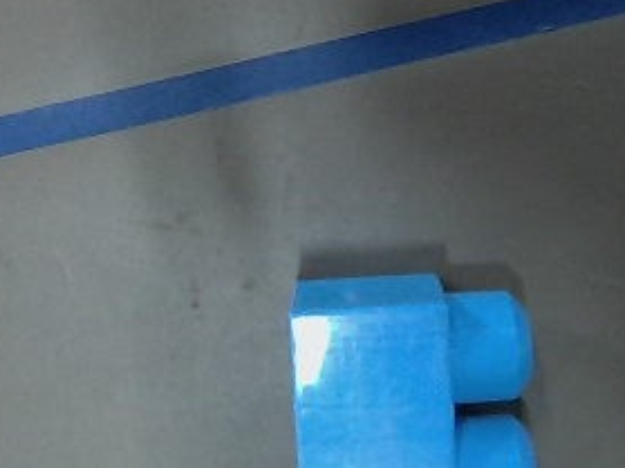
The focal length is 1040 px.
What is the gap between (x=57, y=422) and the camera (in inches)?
10.59

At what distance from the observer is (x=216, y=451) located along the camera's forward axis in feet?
0.88

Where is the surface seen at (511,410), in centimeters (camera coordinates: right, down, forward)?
(5.0, 4.5, 26.3)

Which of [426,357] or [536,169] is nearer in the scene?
[426,357]

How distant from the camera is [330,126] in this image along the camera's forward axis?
0.25 metres

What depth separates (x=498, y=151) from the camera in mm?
249

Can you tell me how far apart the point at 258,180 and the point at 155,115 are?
0.03m

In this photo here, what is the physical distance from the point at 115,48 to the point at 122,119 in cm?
1.7

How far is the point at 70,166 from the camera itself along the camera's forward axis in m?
0.26

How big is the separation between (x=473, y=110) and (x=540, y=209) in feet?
0.10

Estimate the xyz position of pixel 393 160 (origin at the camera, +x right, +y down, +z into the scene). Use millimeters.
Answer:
(20, -18, 251)

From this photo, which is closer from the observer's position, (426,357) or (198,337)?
(426,357)

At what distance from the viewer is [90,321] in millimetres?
263

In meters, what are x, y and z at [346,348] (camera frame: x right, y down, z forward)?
(0.007, 0.025, 0.228)

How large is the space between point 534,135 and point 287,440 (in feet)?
0.32

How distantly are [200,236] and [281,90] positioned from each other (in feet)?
0.14

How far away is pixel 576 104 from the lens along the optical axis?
9.69 inches

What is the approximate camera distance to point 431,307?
22.6 centimetres

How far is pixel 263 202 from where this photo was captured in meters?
0.26

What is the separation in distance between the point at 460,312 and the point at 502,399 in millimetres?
23

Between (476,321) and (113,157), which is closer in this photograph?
(476,321)
